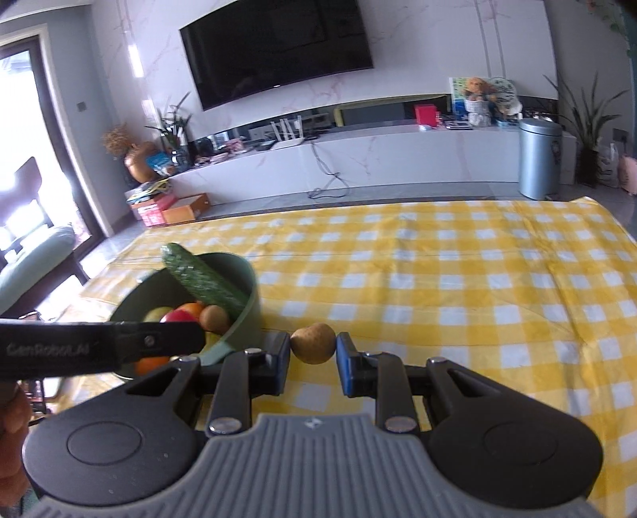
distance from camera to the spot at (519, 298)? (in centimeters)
28.0

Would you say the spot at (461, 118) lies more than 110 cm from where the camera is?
Yes.

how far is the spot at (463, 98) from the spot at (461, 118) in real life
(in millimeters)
129

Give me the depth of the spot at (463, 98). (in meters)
1.383

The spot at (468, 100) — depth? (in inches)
52.7

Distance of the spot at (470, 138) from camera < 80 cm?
No.

